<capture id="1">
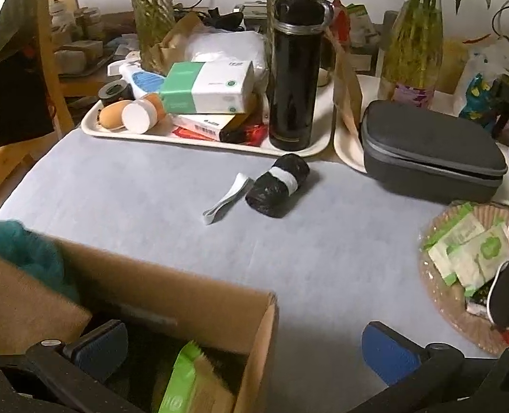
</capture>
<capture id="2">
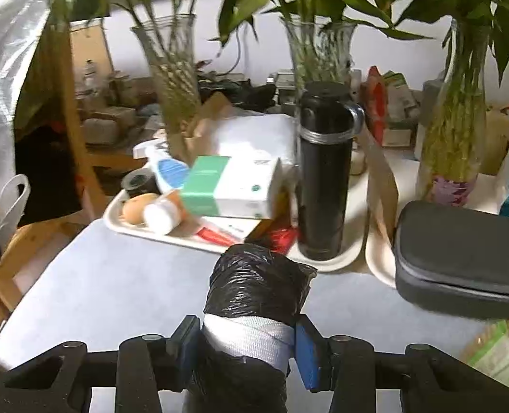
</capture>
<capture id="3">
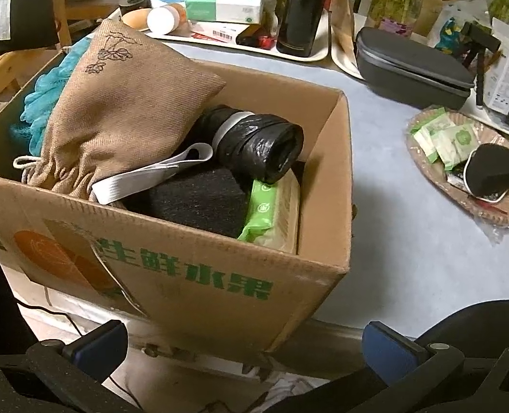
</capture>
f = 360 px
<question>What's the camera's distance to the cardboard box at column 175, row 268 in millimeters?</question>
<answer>About 206 mm</answer>
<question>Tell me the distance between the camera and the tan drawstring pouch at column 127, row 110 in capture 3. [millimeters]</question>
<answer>About 215 mm</answer>
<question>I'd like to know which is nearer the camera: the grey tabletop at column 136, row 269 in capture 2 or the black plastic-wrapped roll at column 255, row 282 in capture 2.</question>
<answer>The black plastic-wrapped roll</answer>
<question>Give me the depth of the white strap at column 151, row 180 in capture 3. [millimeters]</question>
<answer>About 233 mm</answer>
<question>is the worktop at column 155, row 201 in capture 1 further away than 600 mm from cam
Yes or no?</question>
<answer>No</answer>
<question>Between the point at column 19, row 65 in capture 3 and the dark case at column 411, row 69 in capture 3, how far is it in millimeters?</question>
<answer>About 786 mm</answer>
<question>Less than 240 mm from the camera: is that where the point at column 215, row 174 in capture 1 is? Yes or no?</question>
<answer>No</answer>
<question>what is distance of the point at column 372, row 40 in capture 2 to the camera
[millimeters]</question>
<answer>About 861 mm</answer>
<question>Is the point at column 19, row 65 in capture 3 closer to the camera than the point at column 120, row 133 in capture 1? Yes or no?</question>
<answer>No</answer>
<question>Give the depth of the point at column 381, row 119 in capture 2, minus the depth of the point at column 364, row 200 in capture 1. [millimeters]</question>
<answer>325 mm</answer>
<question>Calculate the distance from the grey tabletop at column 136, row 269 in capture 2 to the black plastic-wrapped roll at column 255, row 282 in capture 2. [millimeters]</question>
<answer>About 414 mm</answer>
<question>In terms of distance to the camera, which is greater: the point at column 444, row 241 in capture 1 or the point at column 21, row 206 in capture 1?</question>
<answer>The point at column 21, row 206 in capture 1</answer>
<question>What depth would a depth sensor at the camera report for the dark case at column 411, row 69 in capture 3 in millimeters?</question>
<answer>About 500 mm</answer>
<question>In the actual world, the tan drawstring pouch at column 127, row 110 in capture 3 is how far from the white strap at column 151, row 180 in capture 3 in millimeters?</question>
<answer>About 49 mm</answer>
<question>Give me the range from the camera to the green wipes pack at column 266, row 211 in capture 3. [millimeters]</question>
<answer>About 238 mm</answer>
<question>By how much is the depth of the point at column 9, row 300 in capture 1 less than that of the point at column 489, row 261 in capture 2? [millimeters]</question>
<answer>204 mm</answer>
